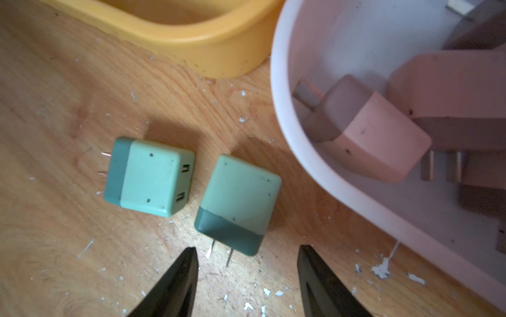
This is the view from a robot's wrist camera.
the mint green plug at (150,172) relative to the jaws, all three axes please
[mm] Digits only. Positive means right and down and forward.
(-60, -30, 29)
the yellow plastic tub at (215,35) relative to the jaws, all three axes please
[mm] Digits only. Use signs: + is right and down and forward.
(-12, -95, 13)
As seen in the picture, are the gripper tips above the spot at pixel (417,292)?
yes
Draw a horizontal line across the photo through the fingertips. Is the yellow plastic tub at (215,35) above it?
yes
